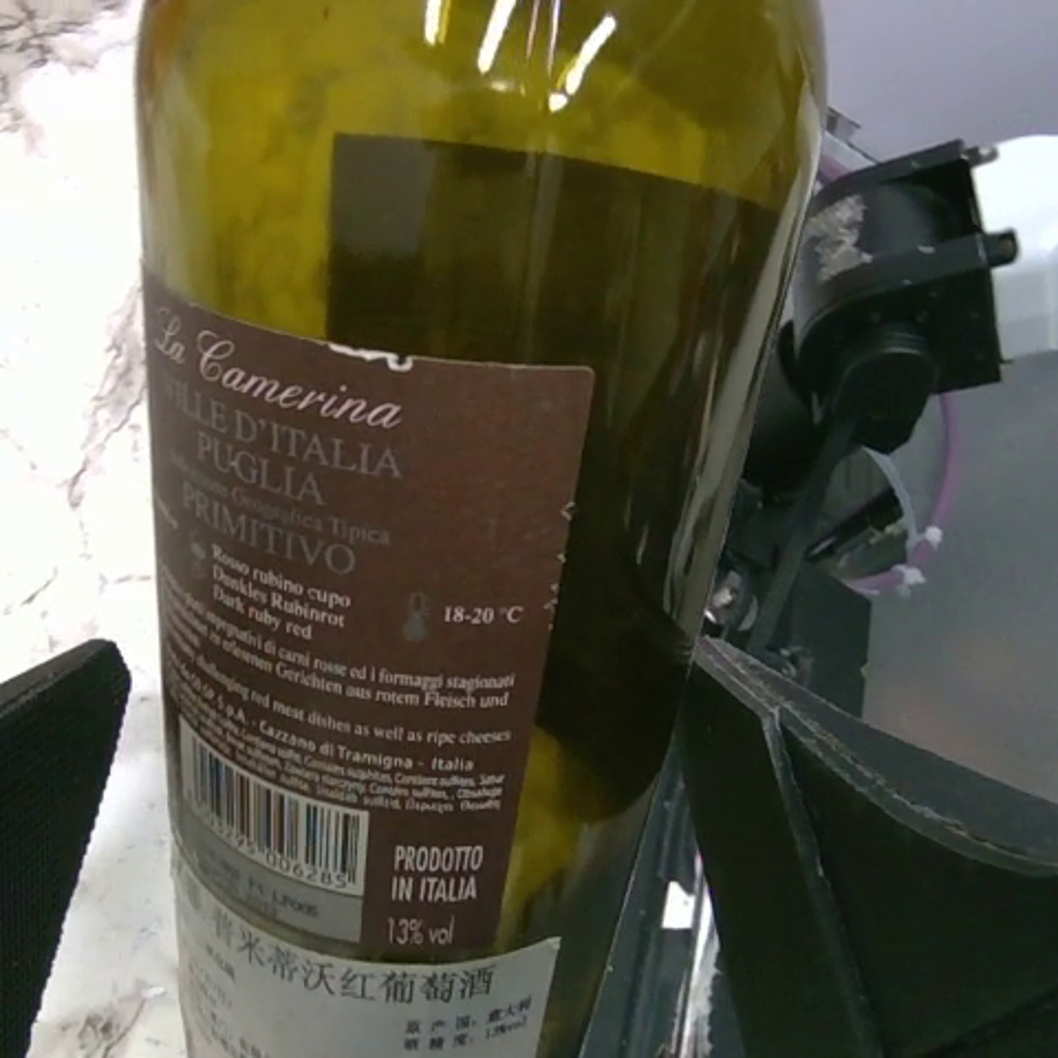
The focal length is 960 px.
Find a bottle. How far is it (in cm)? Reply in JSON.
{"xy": [474, 188], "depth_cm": 8.1}
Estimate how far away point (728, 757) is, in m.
0.124
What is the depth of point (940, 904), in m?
0.074
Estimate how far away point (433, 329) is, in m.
0.086
